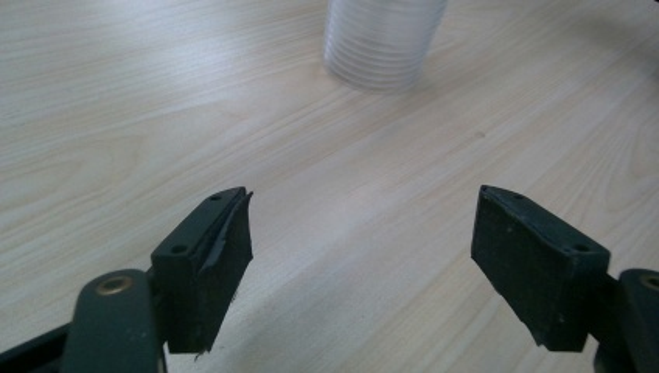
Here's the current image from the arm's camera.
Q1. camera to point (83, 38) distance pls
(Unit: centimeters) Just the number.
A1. 21.7

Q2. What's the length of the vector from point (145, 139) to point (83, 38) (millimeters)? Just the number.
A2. 104

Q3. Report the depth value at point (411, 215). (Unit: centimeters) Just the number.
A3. 17.1

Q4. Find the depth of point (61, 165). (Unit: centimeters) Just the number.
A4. 16.0

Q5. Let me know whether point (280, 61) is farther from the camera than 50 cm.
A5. no

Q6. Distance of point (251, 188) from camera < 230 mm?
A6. yes

